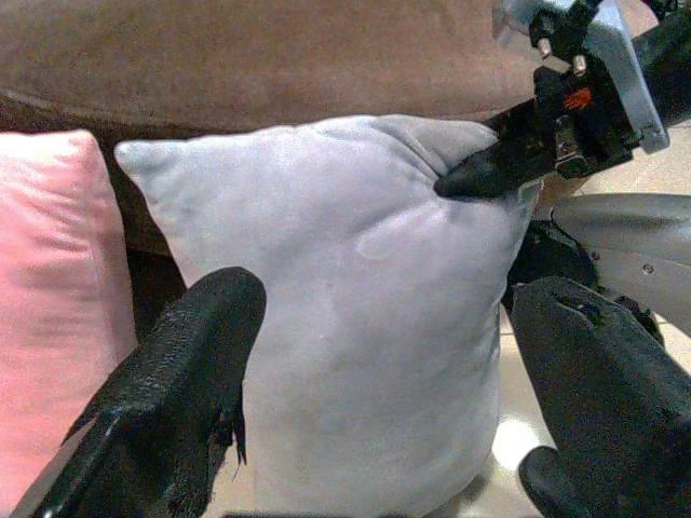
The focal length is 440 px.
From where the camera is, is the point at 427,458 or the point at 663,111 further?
the point at 427,458

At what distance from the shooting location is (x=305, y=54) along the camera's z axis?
1.032 feet

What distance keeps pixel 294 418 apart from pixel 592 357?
0.26 m

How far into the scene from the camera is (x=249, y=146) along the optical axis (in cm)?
25.1

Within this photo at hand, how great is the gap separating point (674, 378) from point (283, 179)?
0.21 m

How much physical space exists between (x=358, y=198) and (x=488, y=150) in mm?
90

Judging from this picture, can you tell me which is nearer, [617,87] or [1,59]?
[617,87]

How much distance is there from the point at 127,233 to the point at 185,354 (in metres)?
0.39

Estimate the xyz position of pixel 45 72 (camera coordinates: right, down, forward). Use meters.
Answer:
(-0.227, -0.140, 0.326)

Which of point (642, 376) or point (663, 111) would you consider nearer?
point (642, 376)

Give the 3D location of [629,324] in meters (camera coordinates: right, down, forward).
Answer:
(0.047, 0.011, 0.074)

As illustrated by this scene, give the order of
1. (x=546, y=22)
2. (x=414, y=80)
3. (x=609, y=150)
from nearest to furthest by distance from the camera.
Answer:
(x=546, y=22), (x=609, y=150), (x=414, y=80)

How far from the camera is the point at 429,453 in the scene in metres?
0.35

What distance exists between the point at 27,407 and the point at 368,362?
295 mm

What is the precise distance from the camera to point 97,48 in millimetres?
323

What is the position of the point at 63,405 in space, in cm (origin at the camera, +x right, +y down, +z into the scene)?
(-24.0, 12.1, 36.5)

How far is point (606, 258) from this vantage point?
31.1 cm

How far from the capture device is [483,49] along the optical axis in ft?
1.14

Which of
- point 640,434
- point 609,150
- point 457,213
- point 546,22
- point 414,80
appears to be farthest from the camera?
point 414,80

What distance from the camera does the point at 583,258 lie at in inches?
12.77

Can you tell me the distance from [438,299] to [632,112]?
0.455 feet

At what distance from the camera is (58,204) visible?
30.6 centimetres

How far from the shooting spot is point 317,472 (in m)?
0.34
